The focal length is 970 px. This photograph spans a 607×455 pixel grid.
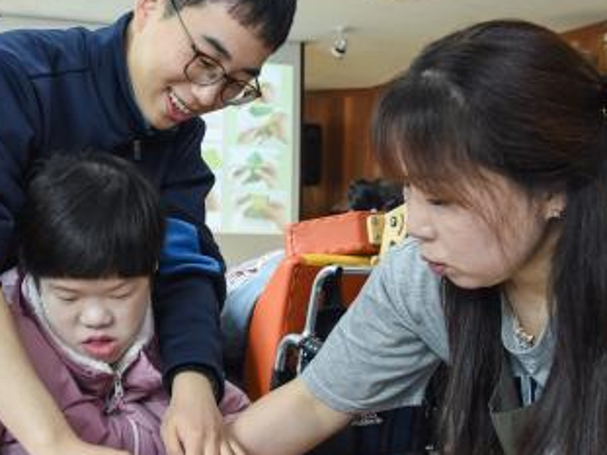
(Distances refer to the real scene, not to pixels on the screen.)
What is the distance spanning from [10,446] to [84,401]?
118mm

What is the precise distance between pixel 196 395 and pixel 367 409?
0.24m

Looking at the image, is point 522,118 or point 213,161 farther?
point 213,161

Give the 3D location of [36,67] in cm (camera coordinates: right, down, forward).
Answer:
(-36, -22, 128)

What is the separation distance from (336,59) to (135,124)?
775 cm

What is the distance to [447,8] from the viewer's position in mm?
6917

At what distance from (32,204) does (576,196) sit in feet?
2.14

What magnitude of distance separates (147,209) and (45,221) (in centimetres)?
13

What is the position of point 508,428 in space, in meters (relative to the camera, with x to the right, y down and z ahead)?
(0.23, 0.23, 1.13)

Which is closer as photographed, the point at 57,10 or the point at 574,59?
the point at 574,59

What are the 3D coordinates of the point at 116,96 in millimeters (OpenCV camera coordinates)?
(-262, -183, 1333)

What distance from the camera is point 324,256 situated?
2.28 metres

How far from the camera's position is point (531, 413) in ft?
3.45

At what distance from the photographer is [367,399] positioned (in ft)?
4.24

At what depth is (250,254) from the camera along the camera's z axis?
26.4ft

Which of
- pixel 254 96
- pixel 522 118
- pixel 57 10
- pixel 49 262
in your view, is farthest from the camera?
pixel 57 10

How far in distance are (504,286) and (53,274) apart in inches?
21.7

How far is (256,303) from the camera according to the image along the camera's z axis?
2.37 metres

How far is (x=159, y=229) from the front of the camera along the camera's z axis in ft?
4.09

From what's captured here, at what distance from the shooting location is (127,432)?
1.23 m

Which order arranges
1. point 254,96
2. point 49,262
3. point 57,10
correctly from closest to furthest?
point 49,262, point 254,96, point 57,10

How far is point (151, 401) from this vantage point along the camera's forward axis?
4.27 feet

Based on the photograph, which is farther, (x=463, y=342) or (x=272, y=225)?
(x=272, y=225)
